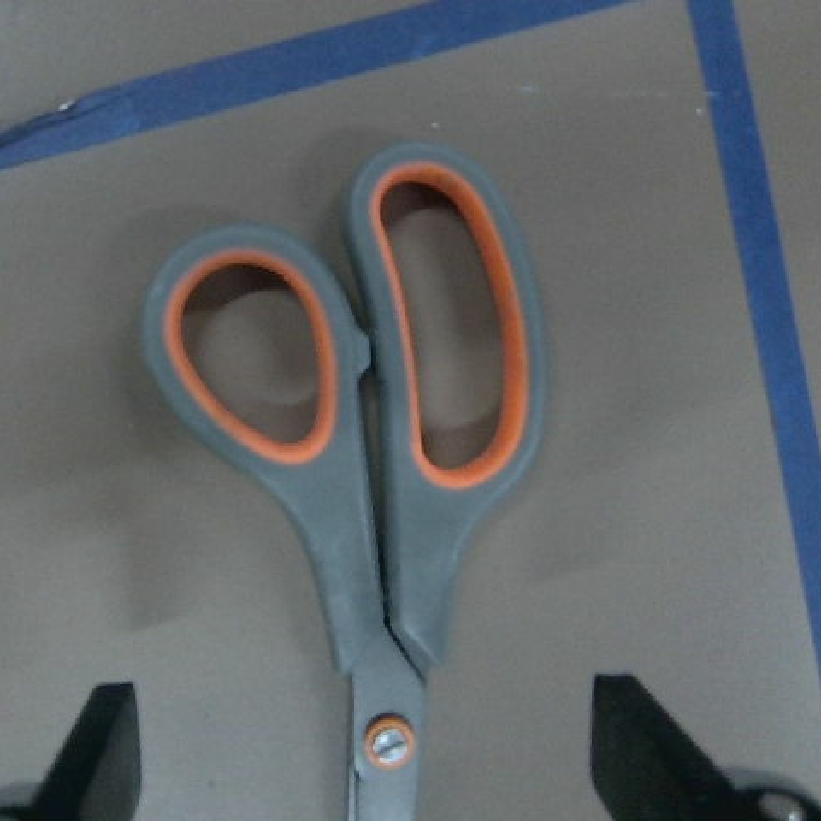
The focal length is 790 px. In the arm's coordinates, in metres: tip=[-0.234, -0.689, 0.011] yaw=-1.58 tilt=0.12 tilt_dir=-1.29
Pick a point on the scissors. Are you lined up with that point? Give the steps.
Scissors: at (358, 532)
Where the gripper would land: (357, 692)
Gap right in the image: about 0.000 m
Gap up in the image: about 0.035 m
Image right, in the arm's axes = (cos(yaw), sin(yaw)) = (cos(-1.58), sin(-1.58)) = (-0.009, -1.000)
Image up, in the arm's axes = (-sin(yaw), cos(yaw)) = (1.000, -0.009)
Move = gap right * image right + gap up * image up = 0.000 * (-0.009, -1.000) + 0.035 * (1.000, -0.009) = (0.035, 0.000) m
Goal = tip + move = (-0.234, -0.689) + (0.035, 0.000) = (-0.199, -0.689) m
Distance to move = sqrt(0.035^2 + 0.000^2) = 0.035 m
Lined up (within 0.02 m)? 0.035 >= 0.02, so no
